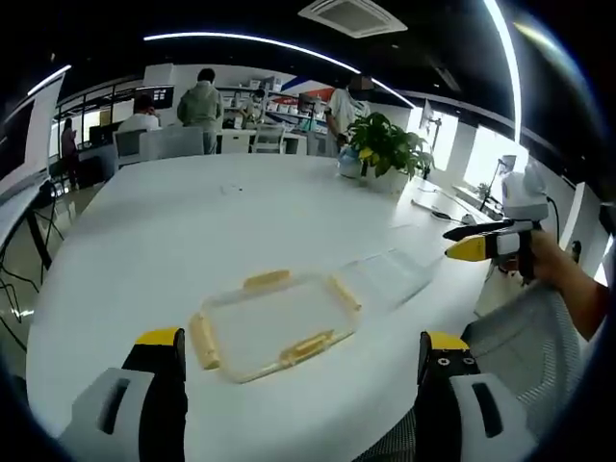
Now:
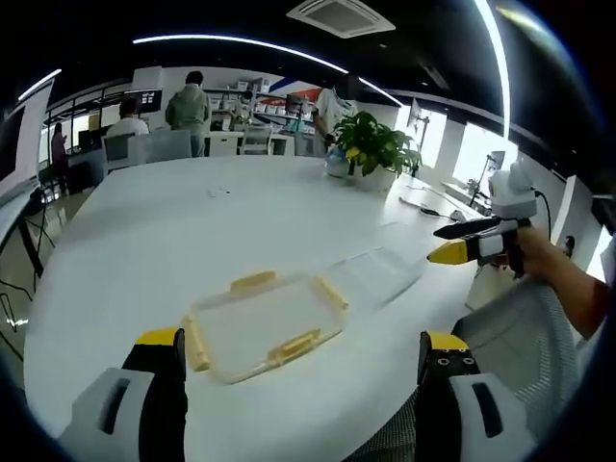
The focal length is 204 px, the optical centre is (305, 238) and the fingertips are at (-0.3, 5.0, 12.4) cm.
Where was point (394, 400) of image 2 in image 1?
[401, 403]
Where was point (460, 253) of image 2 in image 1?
[478, 250]
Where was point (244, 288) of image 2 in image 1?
[258, 286]
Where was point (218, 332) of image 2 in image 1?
[230, 330]
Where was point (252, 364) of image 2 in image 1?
[263, 364]
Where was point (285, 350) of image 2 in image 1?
[297, 351]
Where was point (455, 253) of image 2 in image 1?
[473, 250]
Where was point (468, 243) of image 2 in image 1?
[487, 240]
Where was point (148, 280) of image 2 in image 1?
[159, 276]
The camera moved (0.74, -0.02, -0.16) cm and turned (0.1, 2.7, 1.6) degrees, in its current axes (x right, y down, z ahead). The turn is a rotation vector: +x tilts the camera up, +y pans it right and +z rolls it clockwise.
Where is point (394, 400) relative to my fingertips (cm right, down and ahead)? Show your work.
Match in image 1: (401, 403)
Lens distortion: too large to triangulate
Depth by eye ~ 15.0 cm
Right of the camera ~ 9.5 cm
Down from the camera ~ 17.4 cm
From the fingertips = (right, down, depth) - fingertips = (9.5, 17.4, 15.0) - (-0.3, 5.0, 12.4) = (9.8, 12.4, 2.6) cm
If I closed now, would that point be between the fingertips? no
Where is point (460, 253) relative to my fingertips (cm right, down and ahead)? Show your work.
Match in image 1: (478, 250)
Lens distortion: too large to triangulate
Depth by eye ~ 19.0 cm
Right of the camera ~ 18.4 cm
Down from the camera ~ 1.8 cm
From the fingertips = (right, down, depth) - fingertips = (18.4, 1.8, 19.0) - (-0.3, 5.0, 12.4) = (18.7, -3.2, 6.6) cm
If I closed now, would that point be between the fingertips? no
